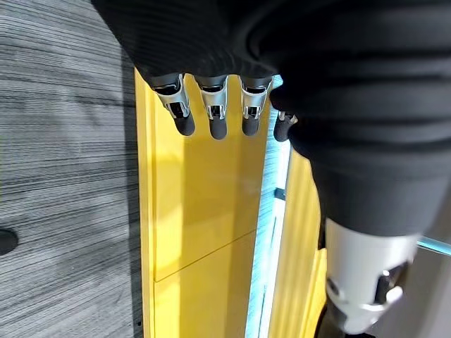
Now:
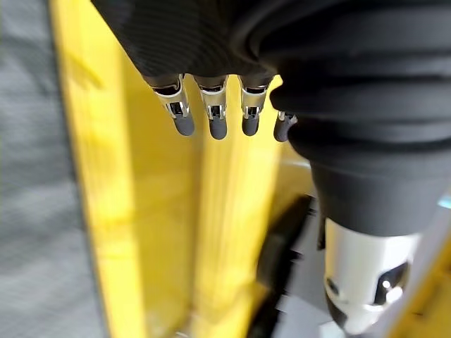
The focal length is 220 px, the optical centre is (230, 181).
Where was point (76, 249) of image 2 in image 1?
[121, 306]
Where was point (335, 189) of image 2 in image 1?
on the gripper
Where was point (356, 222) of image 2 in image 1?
on the gripper
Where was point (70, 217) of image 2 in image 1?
[122, 273]
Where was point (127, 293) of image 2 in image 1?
out of view
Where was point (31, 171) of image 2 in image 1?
[99, 228]
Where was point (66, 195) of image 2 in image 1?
[123, 251]
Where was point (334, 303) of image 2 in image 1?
on the gripper
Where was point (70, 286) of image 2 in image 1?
out of view
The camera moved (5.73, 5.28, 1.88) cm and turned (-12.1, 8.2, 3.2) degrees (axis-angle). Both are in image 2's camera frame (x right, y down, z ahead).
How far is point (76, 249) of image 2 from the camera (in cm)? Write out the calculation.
In image 1: (121, 306)
Lens distortion: small
Without the rotation = (121, 306) rotated by (12.1, -8.2, -3.2) degrees = (98, 264)
Shift in x = 98 - 76 = 22 px
Pixels from centre = 98 - 230 = -132 px
Depth = (focal length * move right - pixels from centre * move ahead) / shift = (220 * 5.73 - (-132) * 1.88) / 22 = (1260.6 - (-248.16)) / 22 = 1508.76 / 22 = 68.6 cm
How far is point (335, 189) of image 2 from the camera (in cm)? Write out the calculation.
In image 1: it moves with the camera, so can't triangulate
Estimated depth ≈ 6.3 cm
